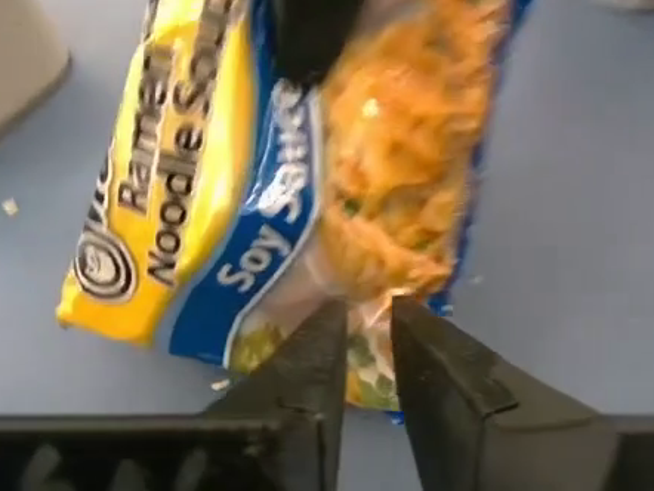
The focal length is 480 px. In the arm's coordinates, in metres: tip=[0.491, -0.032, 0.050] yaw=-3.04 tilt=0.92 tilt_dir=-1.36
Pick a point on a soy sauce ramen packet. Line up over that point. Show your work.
Soy sauce ramen packet: at (283, 200)
Going straight down, the gripper lands at: (371, 324)
Gap right in the image ~ -0.018 m
Gap up in the image ~ 0.023 m
Image right, in the arm's axes = (cos(yaw), sin(yaw)) = (cos(-3.04), sin(-3.04)) = (-0.995, -0.101)
Image up, in the arm's axes = (-sin(yaw), cos(yaw)) = (0.101, -0.995)
Move = gap right * image right + gap up * image up = -0.018 * (-0.995, -0.101) + 0.023 * (0.101, -0.995) = (0.020, -0.021) m
Target = tip + move = (0.491, -0.032) + (0.020, -0.021) = (0.511, -0.053) m
Distance to move = sqrt(0.020**2 + (-0.021)**2) = 0.029 m
Lined up to begin with (within 0.02 m)? 0.029 >= 0.02, so no
